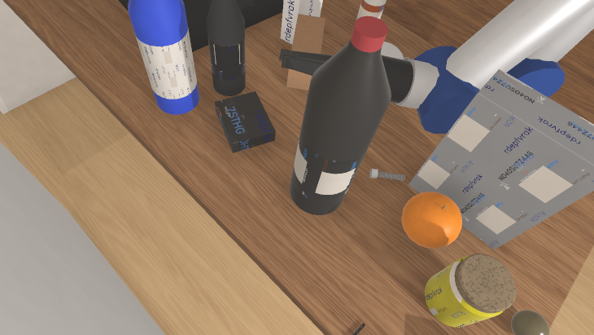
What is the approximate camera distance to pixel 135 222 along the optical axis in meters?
1.480

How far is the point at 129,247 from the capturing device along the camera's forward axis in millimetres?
1427

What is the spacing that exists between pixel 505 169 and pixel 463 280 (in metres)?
0.150

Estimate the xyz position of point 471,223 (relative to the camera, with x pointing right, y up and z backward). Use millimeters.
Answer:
(264, -86, -578)

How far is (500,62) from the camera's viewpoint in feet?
1.782

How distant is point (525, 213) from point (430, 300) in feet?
0.552

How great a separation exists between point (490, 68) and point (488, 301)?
1.063ft

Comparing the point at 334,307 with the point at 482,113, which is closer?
the point at 482,113

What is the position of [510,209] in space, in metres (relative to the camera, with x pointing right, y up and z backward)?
(0.285, -0.057, -0.510)

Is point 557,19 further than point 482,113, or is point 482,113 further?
point 557,19

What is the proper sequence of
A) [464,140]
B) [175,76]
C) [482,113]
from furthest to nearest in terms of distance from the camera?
[175,76], [464,140], [482,113]

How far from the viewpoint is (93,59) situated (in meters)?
0.693

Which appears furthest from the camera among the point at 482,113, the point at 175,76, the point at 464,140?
the point at 175,76

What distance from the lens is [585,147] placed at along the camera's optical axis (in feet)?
1.349

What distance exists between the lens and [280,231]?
556 mm

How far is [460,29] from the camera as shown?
0.989m

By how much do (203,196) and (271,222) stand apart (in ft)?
0.371

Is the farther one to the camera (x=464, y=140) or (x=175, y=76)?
(x=175, y=76)

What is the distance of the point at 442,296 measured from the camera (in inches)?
18.82

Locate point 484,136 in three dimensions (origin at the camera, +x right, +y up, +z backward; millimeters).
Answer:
(229, 38, -467)

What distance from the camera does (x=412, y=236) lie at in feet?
1.767

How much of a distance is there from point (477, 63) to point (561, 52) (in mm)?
135

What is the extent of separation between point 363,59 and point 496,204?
311 mm
